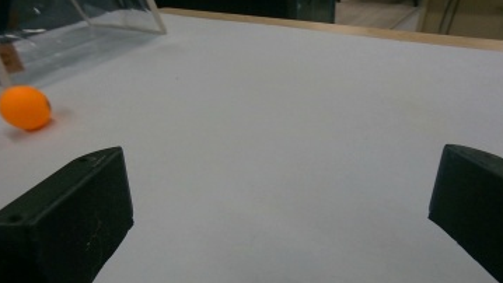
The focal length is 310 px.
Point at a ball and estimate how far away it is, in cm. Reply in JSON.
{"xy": [24, 108], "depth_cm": 27.3}
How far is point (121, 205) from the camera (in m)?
0.083
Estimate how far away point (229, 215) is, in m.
0.186
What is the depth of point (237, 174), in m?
0.214
